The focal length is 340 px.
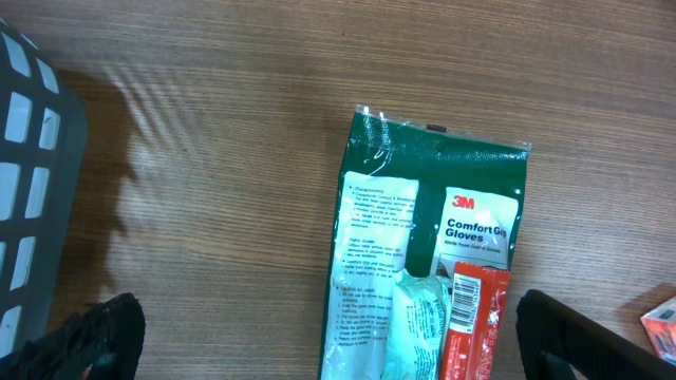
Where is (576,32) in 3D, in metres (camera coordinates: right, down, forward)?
(0.192, -0.129, 0.275)

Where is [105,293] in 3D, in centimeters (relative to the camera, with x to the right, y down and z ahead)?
(-15.6, 6.8, 22.5)

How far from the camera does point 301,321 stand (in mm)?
239

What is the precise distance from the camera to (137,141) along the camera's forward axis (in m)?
0.232

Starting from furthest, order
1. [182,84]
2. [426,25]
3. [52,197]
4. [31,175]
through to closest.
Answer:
[426,25] → [182,84] → [52,197] → [31,175]

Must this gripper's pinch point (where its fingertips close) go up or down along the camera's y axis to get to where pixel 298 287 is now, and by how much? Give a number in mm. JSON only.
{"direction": "down", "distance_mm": 34}

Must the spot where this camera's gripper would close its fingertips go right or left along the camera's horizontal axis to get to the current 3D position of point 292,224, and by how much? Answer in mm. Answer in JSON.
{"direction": "left", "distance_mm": 33}

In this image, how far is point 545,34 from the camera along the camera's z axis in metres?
0.272

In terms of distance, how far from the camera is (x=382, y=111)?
25.3 centimetres

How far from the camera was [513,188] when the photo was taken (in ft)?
0.809

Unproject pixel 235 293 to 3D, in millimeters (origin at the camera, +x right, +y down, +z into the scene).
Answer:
(-72, 71, 235)

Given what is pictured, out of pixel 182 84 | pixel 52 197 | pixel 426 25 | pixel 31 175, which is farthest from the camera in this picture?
pixel 426 25

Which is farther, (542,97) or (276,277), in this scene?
(542,97)

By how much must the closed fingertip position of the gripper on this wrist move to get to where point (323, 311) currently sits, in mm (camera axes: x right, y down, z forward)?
(-10, 52, 147)

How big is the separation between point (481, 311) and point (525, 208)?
0.650ft

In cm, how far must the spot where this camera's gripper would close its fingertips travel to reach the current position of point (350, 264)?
13.4

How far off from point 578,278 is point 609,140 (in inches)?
4.47

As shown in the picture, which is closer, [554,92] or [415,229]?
[415,229]

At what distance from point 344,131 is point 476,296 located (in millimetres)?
172

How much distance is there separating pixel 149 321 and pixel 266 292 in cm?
7.9

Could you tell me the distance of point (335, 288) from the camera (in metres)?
0.226

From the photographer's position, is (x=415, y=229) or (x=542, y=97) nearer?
(x=415, y=229)

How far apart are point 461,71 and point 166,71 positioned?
0.706 feet

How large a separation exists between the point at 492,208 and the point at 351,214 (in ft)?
0.330

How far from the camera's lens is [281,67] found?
24.6 cm

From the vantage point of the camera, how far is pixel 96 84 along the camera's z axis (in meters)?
0.231

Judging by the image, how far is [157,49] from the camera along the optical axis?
9.32 inches
